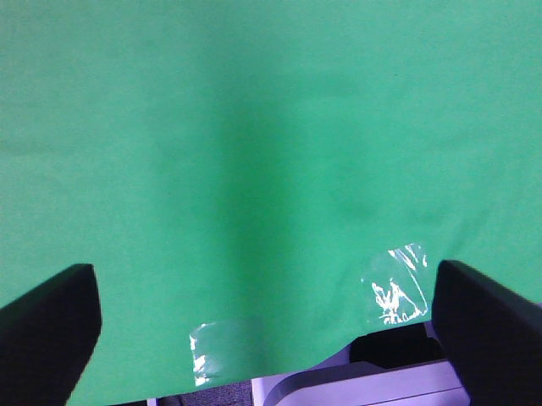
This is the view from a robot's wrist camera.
Relative to the gripper, the green cloth at (226, 154) is on the left.
Counting only the direction the gripper points, the green cloth at (226, 154) is ahead of the jaw tips by 230 mm.
